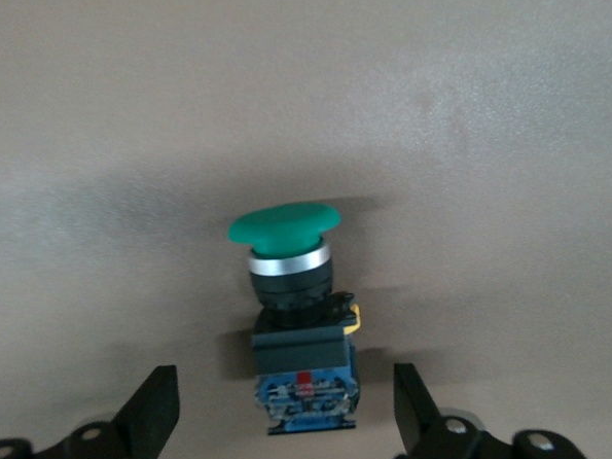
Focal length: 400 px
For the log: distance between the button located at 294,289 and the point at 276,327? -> about 16 millimeters
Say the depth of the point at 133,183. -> about 155 millimeters
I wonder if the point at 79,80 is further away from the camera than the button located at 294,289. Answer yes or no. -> yes
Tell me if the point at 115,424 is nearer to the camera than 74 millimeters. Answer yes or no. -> no
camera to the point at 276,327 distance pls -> about 134 millimeters
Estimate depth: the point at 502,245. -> about 147 millimeters
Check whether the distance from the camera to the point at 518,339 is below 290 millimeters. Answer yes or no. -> yes
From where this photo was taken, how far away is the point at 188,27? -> about 144 millimeters
